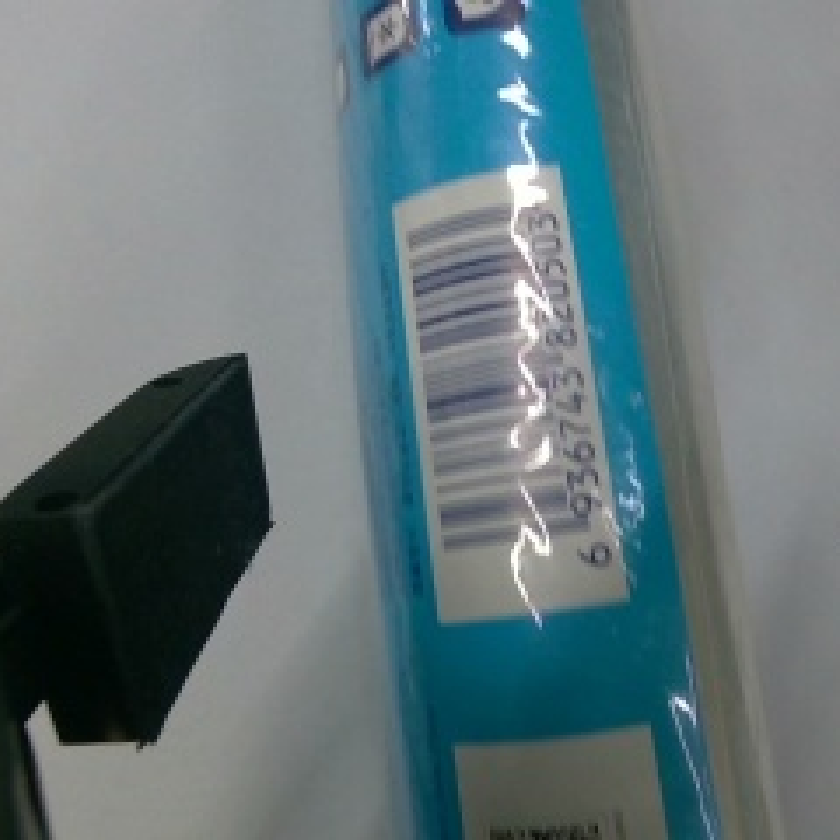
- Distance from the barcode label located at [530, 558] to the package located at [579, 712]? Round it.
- 2 centimetres.
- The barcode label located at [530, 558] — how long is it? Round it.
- 6 centimetres.
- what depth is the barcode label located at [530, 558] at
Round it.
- 10 centimetres.
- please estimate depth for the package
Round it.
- 9 centimetres.
